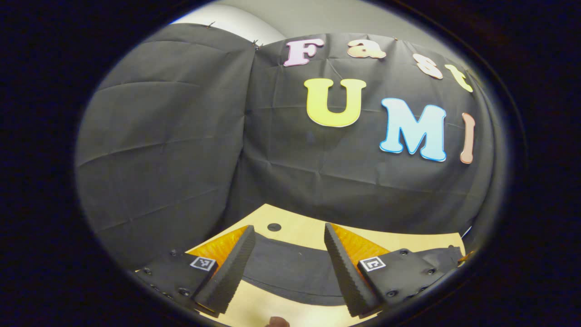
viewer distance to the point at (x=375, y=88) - 0.59 m
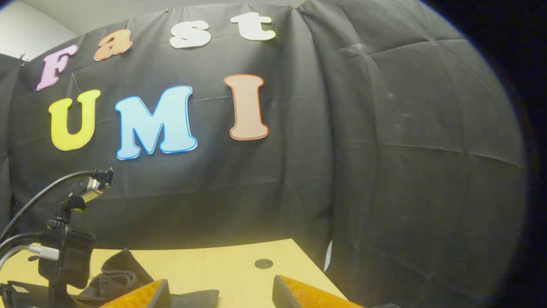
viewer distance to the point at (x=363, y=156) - 0.72 m
